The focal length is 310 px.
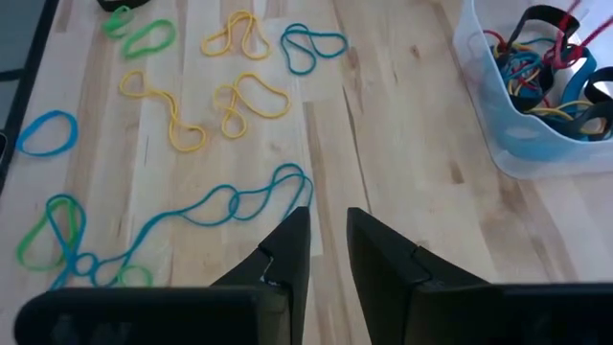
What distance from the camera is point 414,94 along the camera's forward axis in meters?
0.312

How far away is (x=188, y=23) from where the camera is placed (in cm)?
38.7

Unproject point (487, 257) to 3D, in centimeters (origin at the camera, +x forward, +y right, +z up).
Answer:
(24.5, 14.5, -6.9)

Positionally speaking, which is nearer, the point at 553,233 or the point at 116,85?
the point at 553,233

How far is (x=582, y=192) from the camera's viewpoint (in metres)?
0.257

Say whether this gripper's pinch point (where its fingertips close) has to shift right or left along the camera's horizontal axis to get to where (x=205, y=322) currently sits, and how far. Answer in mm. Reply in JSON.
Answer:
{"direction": "left", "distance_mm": 21}

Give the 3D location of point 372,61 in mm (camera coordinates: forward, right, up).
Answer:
(334, 73, 117)

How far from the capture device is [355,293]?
9.61 inches

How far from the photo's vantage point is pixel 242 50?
35.9cm

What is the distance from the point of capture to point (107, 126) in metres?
0.335

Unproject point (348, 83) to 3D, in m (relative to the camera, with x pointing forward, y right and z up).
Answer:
(0.326, 0.046, 0.090)

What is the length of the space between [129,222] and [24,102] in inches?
8.71

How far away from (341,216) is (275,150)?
0.294 ft

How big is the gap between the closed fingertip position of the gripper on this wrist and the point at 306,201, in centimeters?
17.0

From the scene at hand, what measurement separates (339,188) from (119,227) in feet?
0.677

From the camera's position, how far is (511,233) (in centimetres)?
25.0

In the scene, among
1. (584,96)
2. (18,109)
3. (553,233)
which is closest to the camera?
(553,233)

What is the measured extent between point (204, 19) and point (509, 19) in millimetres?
353

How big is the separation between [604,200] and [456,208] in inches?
4.64

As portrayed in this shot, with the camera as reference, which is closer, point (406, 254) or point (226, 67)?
point (406, 254)

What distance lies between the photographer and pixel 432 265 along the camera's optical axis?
65mm

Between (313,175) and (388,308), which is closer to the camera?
(388,308)

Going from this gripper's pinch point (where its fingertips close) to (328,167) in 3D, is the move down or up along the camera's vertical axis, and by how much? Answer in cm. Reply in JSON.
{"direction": "up", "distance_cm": 2.2}

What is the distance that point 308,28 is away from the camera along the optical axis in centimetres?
36.3

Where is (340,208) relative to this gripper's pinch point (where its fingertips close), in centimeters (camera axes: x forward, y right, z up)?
(16.4, 2.1, -1.5)

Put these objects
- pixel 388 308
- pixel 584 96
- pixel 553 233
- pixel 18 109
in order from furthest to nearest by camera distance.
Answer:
pixel 18 109
pixel 584 96
pixel 553 233
pixel 388 308

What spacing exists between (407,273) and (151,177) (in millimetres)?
296
